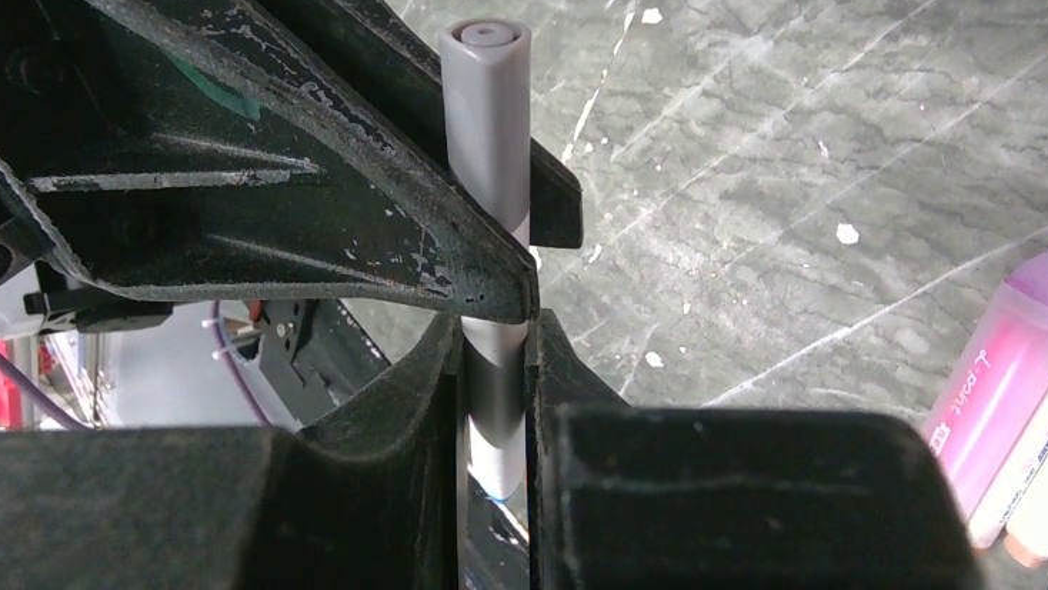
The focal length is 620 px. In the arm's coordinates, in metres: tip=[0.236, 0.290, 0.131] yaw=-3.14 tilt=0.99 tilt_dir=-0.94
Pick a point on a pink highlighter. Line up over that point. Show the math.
Pink highlighter: pixel (1034, 319)
Going straight down, the gripper lands at: (727, 263)
Gap right in the image ~ 0.094 m
Gap up in the image ~ -0.003 m
Image right, in the arm's axes = (cos(yaw), sin(yaw)) = (cos(-3.14), sin(-3.14)) = (-1.000, -0.002)
Image up, in the arm's axes = (-sin(yaw), cos(yaw)) = (0.002, -1.000)
Move = gap right * image right + gap up * image up = 0.094 * (-1.000, -0.002) + (-0.003) * (0.002, -1.000) = (-0.094, 0.003) m
Goal = tip + move = (0.236, 0.290) + (-0.094, 0.003) = (0.142, 0.293) m
Distance to move = sqrt((-0.094)**2 + 0.003**2) = 0.094 m
Already lined up (within 0.02 m)? 0.094 >= 0.02, so no
